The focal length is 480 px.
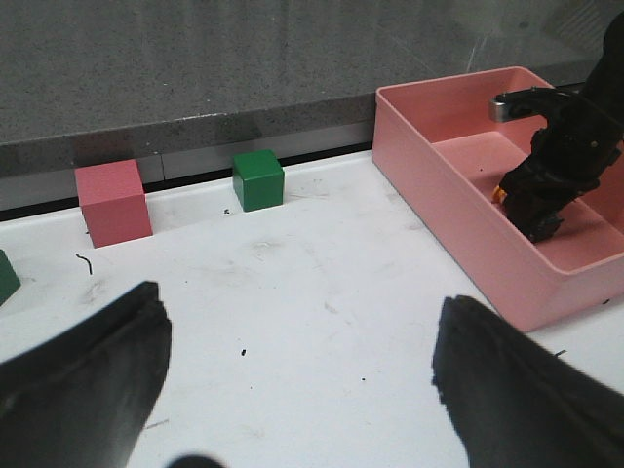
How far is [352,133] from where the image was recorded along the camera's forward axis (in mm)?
630

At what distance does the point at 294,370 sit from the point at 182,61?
41.3cm

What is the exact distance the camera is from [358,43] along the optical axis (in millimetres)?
702

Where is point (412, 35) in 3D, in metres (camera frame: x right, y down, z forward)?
(0.154, -0.272, 0.739)

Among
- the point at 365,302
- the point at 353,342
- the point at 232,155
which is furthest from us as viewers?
the point at 232,155

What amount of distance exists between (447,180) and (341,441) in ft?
0.871

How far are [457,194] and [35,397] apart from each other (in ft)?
1.488

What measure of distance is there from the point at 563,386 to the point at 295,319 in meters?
0.387

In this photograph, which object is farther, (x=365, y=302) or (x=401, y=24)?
(x=401, y=24)

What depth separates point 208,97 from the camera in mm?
552

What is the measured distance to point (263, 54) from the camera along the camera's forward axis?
2.125ft

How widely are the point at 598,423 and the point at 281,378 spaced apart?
1.189 ft

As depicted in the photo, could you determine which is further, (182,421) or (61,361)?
(182,421)

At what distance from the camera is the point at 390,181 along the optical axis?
60.6 centimetres

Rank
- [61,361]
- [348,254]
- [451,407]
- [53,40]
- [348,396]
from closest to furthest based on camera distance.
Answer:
1. [61,361]
2. [451,407]
3. [348,396]
4. [348,254]
5. [53,40]

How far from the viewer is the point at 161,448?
1.162 ft

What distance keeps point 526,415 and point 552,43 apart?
822 mm

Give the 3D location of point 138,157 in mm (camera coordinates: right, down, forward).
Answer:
(-190, -60, 526)

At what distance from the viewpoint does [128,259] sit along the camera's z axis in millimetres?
487

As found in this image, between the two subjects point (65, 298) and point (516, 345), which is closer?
point (516, 345)

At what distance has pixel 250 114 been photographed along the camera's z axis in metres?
0.542

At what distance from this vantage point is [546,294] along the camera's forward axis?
41.0 centimetres

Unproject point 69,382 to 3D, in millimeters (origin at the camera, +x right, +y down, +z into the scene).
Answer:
(-37, 26, 74)
